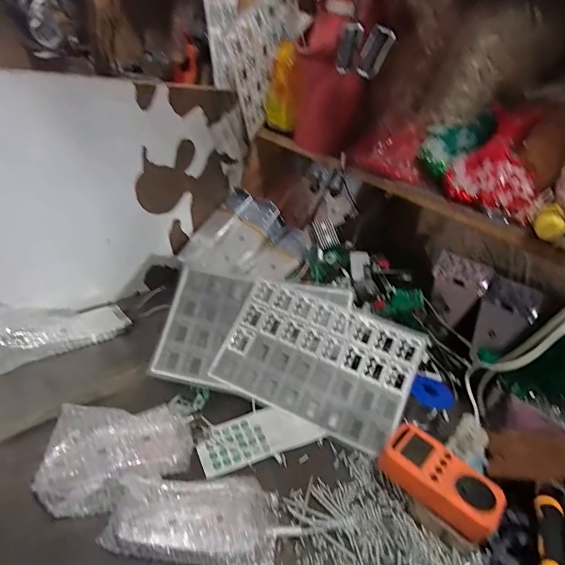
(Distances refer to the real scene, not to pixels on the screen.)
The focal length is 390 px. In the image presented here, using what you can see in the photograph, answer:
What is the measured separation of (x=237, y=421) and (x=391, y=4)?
0.58 meters

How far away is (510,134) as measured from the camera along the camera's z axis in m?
0.48

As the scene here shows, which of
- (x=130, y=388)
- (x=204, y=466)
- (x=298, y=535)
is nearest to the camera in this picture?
(x=298, y=535)

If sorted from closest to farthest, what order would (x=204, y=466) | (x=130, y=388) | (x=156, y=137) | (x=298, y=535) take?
1. (x=298, y=535)
2. (x=204, y=466)
3. (x=130, y=388)
4. (x=156, y=137)

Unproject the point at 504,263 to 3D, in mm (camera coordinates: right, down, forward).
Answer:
(386, -33, 679)

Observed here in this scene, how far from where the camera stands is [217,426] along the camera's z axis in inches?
19.62

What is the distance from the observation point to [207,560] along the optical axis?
0.37m

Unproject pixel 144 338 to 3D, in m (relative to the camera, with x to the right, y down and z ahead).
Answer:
(-0.222, 0.091, 0.629)

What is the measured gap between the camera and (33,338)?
53.3cm

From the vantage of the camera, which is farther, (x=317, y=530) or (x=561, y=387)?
(x=561, y=387)

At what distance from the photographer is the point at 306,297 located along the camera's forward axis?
58.7 centimetres

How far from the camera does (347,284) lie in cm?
61.5

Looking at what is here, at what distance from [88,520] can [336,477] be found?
0.27 m

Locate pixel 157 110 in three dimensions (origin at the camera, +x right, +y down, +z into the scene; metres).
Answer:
(-0.181, -0.250, 0.566)

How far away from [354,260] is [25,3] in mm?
1306

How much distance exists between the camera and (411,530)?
436 millimetres

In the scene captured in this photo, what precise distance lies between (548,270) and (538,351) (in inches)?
12.20

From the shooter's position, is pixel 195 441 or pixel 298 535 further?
pixel 195 441

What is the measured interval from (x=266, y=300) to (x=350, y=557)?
333 mm

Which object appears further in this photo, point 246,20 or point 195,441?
point 246,20

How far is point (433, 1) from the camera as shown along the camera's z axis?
0.53 metres

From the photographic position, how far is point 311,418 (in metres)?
0.53

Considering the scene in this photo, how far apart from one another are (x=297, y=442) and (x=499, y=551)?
0.24 meters
